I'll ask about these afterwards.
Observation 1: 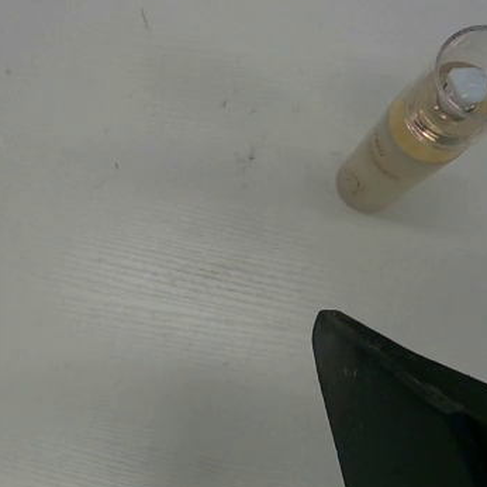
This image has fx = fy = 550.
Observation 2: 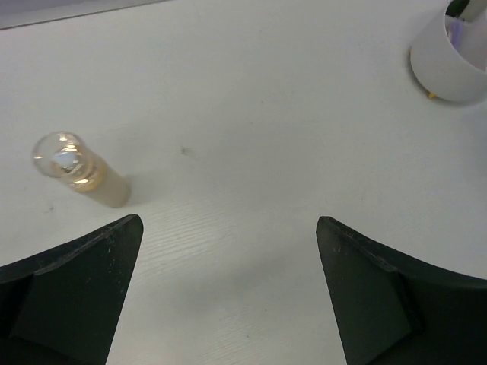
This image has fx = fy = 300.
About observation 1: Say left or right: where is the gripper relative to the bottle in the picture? Left.
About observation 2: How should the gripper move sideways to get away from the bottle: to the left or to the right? Right.
